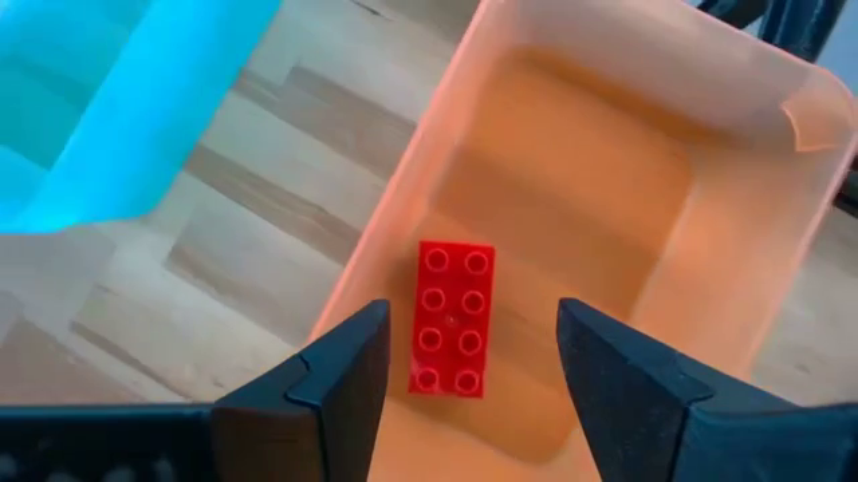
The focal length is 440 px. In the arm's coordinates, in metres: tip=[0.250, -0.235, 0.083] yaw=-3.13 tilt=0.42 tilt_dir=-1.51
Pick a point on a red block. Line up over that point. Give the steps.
Red block: at (457, 265)
Spot straight below the gripper: (468, 297)
Gap right in the image ≈ -0.004 m
Gap up in the image ≈ 0.013 m
Image right, in the arm's axes = (cos(yaw), sin(yaw)) = (cos(-3.13), sin(-3.13)) = (-1.000, -0.012)
Image up, in the arm's axes = (-sin(yaw), cos(yaw)) = (0.012, -1.000)
Move = gap right × image right + gap up × image up = -0.004 × (-1.000, -0.012) + 0.013 × (0.012, -1.000) = (0.004, -0.013) m
Target = tip + move = (0.250, -0.235) + (0.004, -0.013) = (0.254, -0.248) m
Distance to move = √(0.004² + (-0.013)²) = 0.014 m
Lined up to begin with (within 0.02 m)? 0.014 < 0.02, so yes
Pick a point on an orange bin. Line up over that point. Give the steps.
Orange bin: at (630, 151)
Spot straight below the gripper: (468, 297)
Gap right in the image ≈ 0.077 m
Gap up in the image ≈ 0.066 m
Image right, in the arm's axes = (cos(yaw), sin(yaw)) = (cos(-3.13), sin(-3.13)) = (-1.000, -0.012)
Image up, in the arm's axes = (-sin(yaw), cos(yaw)) = (0.012, -1.000)
Move = gap right × image right + gap up × image up = 0.077 × (-1.000, -0.012) + 0.066 × (0.012, -1.000) = (-0.076, -0.067) m
Target = tip + move = (0.250, -0.235) + (-0.076, -0.067) = (0.174, -0.302) m
Distance to move = √((-0.076)² + (-0.067)²) = 0.101 m
Lined up to begin with (within 0.02 m)? 0.101 ≥ 0.02, so no
